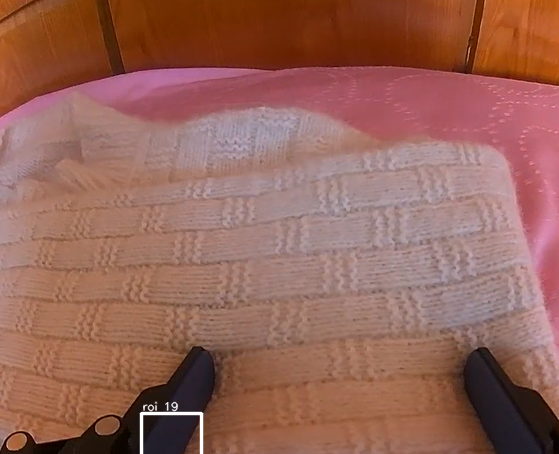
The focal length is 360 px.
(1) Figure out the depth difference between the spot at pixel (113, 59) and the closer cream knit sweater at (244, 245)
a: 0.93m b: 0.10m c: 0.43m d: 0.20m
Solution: d
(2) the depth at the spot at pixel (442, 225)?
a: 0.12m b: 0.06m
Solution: a
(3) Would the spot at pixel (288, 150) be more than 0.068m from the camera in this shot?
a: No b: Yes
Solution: b
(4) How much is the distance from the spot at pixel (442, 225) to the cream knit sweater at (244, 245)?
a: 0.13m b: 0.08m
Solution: b
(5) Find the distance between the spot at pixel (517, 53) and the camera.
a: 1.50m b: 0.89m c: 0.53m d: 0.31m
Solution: d
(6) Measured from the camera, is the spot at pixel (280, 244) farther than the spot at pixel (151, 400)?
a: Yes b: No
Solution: a
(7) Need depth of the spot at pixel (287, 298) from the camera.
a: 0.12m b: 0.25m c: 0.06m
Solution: a
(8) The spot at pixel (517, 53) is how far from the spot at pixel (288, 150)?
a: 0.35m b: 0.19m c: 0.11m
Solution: a
